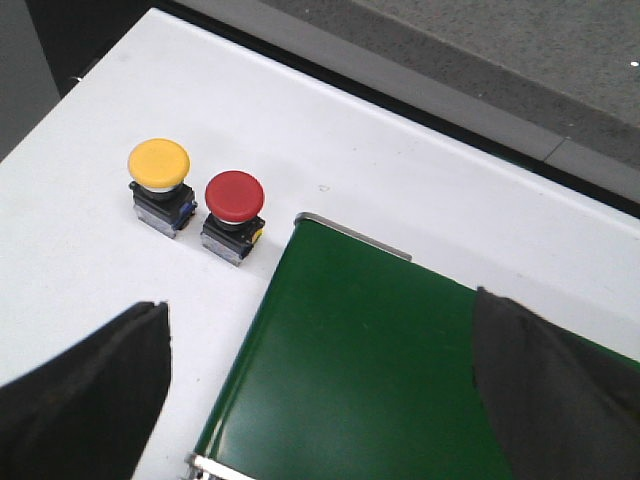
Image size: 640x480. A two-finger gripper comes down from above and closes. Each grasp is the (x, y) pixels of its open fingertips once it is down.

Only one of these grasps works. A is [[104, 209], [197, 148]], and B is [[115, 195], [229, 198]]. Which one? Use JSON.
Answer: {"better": "A", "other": "blocked"}

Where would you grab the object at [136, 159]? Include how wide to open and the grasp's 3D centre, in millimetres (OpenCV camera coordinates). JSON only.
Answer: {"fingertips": [[116, 191], [206, 181]], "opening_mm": 60, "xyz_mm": [-110, -22, 342]}

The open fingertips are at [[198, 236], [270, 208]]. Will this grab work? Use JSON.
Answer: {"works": true}

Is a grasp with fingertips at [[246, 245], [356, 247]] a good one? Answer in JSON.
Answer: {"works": false, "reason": "finger_hits_object"}

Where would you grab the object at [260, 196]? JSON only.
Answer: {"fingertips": [[190, 213], [276, 220]]}

